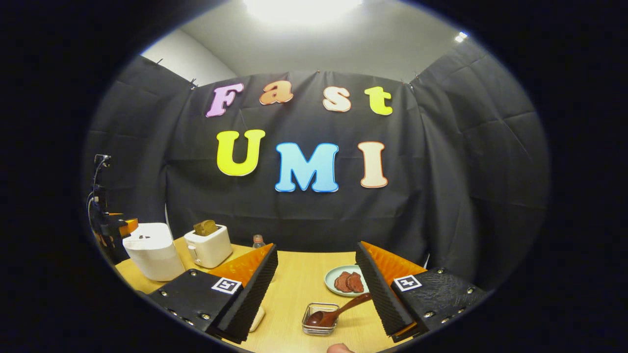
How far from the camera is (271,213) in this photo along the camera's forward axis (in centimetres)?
87.1

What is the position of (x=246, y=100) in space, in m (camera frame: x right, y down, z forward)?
(-0.474, -0.623, 0.881)

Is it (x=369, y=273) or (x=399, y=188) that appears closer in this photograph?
(x=369, y=273)

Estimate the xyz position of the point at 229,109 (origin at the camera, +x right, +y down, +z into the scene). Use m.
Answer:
(-0.594, -0.553, 0.873)

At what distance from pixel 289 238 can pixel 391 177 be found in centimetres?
73.0

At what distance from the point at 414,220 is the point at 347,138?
2.303 ft

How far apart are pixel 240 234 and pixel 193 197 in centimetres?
45.6

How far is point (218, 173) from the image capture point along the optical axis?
0.870 m

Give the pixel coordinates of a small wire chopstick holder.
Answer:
[320,321]

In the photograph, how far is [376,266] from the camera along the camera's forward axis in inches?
3.58

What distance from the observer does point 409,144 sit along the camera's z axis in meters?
0.855

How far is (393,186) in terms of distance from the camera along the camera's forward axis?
843 millimetres

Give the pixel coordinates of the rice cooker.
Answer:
[152,250]

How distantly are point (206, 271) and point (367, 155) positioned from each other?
3.499 feet

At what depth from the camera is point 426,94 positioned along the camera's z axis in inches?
30.00

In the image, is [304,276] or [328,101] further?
[328,101]

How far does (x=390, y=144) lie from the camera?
2.850ft

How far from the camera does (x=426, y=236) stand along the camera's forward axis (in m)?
0.681

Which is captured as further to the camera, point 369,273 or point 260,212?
point 260,212
